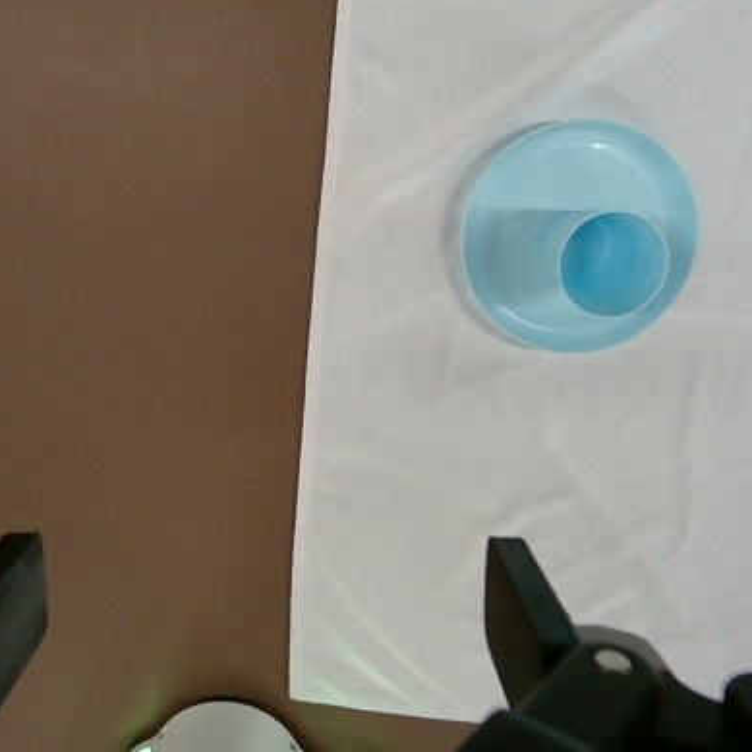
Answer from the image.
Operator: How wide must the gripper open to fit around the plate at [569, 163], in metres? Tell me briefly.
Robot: Around 0.186 m across.
